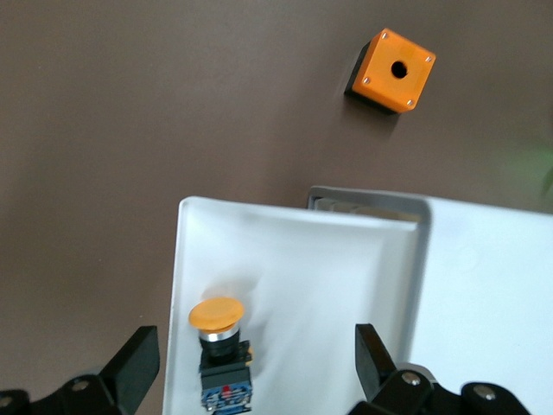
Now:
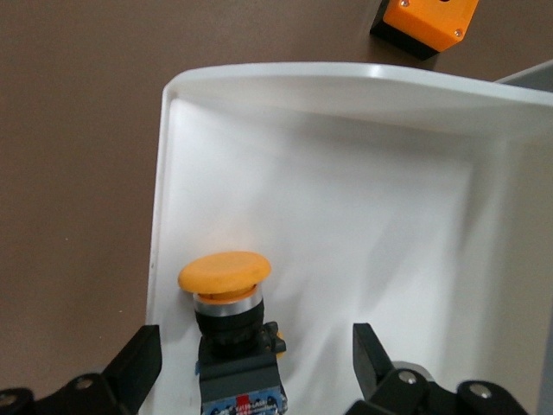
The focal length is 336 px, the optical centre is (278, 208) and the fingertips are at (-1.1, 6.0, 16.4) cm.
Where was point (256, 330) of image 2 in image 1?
[234, 348]
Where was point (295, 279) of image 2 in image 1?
[262, 313]
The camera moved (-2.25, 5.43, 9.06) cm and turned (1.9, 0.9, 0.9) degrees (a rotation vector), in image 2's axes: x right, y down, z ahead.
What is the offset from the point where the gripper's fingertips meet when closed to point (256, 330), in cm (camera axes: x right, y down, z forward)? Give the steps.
Same point in image 1: (234, 348)
Lens distortion: small
Without the rotation = (234, 348) rotated by (-1.9, -0.9, -0.9) degrees = (230, 362)
Parallax in y = 362 − 330 = 32 px
Pixels from centre = 362 − 208 = 154 px
Depth = (focal length × move down − pixels from centre × move ahead) / parallax = (336 × 5.43 − 154 × 9.06) / 32 = (1824.48 − 1395.24) / 32 = 429.24 / 32 = 13.4 cm
Right of the camera = (x − centre x) × depth / focal length = (256 − 278) × 13.4 / 336 = -0.9 cm
Down from the camera = (y − centre y) × depth / focal length = (330 − 208) × 13.4 / 336 = 4.9 cm
From the fingertips = (right, down, depth) − fingertips = (-0.9, 4.9, 13.4) − (-1.1, 6.0, 16.4) = (0.2, -1.1, -3.0) cm
If I closed now, would that point be between the fingertips? maybe
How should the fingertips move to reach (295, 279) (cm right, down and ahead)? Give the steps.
Same point in image 1: (262, 313)
Lens distortion: small
Without the rotation = (262, 313) rotated by (-1.9, -0.9, -0.9) degrees = (258, 326)
Parallax in y = 326 − 279 = 47 px
Pixels from centre = 326 − 208 = 118 px
Depth = (focal length × move down − pixels from centre × move ahead) / parallax = (336 × 5.43 − 118 × 9.06) / 47 = (1824.48 − 1069.08) / 47 = 755.4 / 47 = 16.1 cm
Right of the camera = (x − centre x) × depth / focal length = (295 − 278) × 16.1 / 336 = 0.8 cm
Down from the camera = (y − centre y) × depth / focal length = (279 − 208) × 16.1 / 336 = 3.4 cm
From the fingertips = (right, down, depth) − fingertips = (0.8, 3.4, 16.1) − (-1.1, 6.0, 16.4) = (1.9, -2.6, -0.3) cm
If I closed now, would that point be between the fingertips? no
